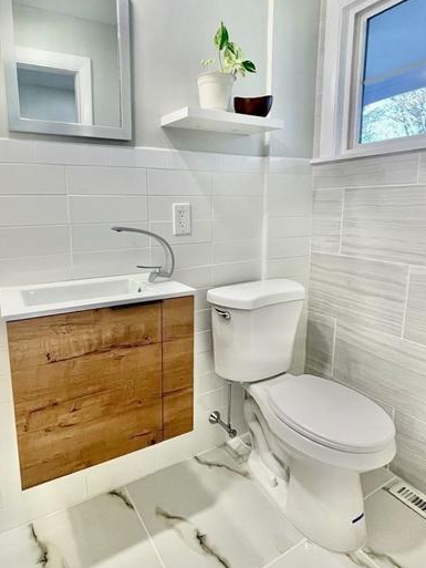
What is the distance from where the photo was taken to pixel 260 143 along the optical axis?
5.14 ft

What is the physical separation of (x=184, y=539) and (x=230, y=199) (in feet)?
4.19

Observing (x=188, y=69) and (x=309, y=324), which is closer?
(x=188, y=69)

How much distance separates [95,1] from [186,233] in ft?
2.77

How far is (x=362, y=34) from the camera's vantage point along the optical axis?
154cm

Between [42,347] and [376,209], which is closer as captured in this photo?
[42,347]

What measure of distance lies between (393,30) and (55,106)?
4.54 ft

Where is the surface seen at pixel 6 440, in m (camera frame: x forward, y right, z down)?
(1.19, -0.72, 0.53)

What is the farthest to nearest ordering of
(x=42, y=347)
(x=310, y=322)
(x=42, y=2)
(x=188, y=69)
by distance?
(x=310, y=322) → (x=188, y=69) → (x=42, y=2) → (x=42, y=347)

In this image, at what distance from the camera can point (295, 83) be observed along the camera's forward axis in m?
1.59

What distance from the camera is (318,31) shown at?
159 centimetres

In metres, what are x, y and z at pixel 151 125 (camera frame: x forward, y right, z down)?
(1.27, -0.23, -0.59)

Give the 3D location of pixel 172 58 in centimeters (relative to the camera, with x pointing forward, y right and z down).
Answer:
(127, -16, -85)

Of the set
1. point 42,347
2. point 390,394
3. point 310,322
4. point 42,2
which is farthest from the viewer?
point 310,322

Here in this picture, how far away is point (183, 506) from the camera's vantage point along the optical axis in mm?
1395

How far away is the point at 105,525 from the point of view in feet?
4.25

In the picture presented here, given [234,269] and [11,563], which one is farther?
[234,269]

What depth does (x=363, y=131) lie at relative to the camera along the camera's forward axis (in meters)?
1.62

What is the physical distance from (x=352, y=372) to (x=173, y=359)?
0.99m

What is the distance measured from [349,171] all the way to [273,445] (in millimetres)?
1202

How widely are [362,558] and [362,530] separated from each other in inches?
2.9

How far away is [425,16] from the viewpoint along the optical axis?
1.37 meters

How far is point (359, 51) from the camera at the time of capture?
5.12 feet
